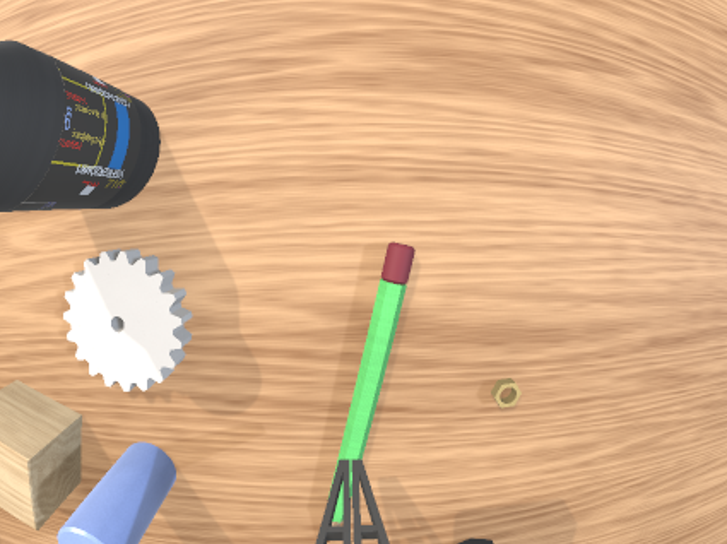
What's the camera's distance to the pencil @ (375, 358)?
about 13.4cm
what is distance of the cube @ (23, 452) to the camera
about 10.3cm
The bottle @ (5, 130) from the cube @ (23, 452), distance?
about 11.6cm
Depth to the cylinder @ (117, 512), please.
about 10.2cm
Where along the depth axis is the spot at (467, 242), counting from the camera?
about 13.9cm
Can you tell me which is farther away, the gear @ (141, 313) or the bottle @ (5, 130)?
the gear
